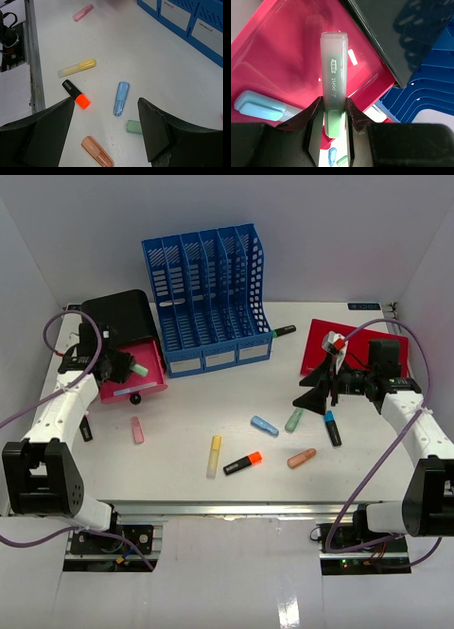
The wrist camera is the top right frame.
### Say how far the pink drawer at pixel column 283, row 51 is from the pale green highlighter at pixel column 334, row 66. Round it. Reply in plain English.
The direct distance between the pink drawer at pixel column 283, row 51 and the pale green highlighter at pixel column 334, row 66 works out to 5cm.

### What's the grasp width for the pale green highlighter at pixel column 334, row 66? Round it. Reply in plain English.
The pale green highlighter at pixel column 334, row 66 is approximately 2cm in width.

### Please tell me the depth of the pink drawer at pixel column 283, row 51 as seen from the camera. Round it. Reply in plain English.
The pink drawer at pixel column 283, row 51 is at a depth of 13cm.

